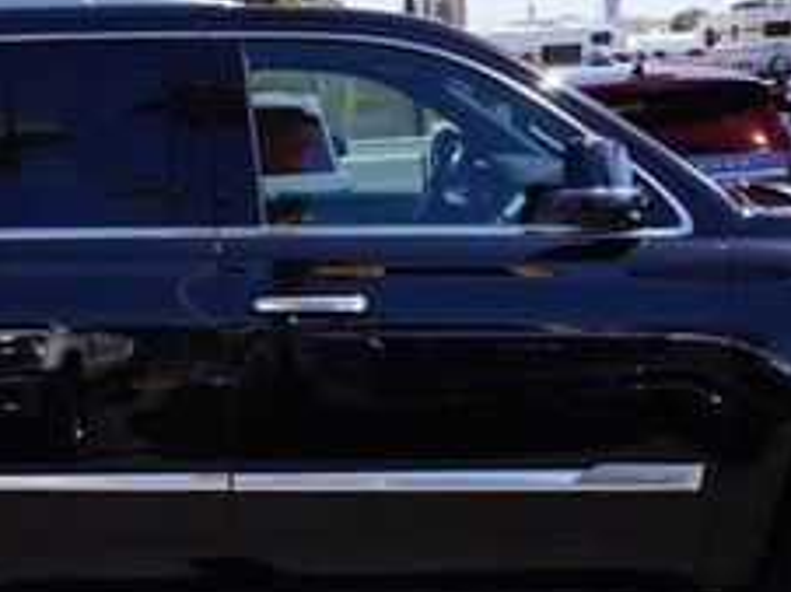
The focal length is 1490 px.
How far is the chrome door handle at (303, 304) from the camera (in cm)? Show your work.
Opposite edges: (252, 307), (368, 304)
Real span ≈ 26.4 cm
Apparent span = √((368 - 252)² + (307 - 304)²) = 116 px
Depth = focal length · real span / apparent span = 1490 · 26.4 / 116 = 339.1 cm
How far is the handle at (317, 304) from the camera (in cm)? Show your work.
Opposite edges: (252, 307), (368, 304)
Real span ≈ 26.5 cm
Apparent span = √((368 - 252)² + (307 - 304)²) = 116 px
Depth = focal length · real span / apparent span = 1490 · 26.5 / 116 = 340.4 cm
